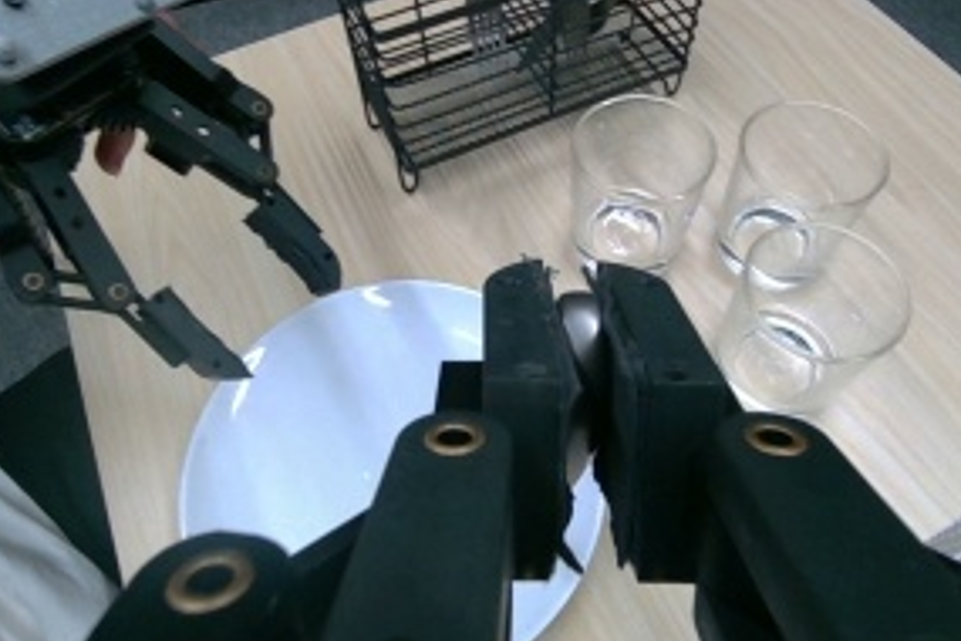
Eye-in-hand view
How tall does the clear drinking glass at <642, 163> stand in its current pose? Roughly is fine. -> roughly 85 mm
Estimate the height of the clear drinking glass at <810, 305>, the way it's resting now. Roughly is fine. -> roughly 85 mm
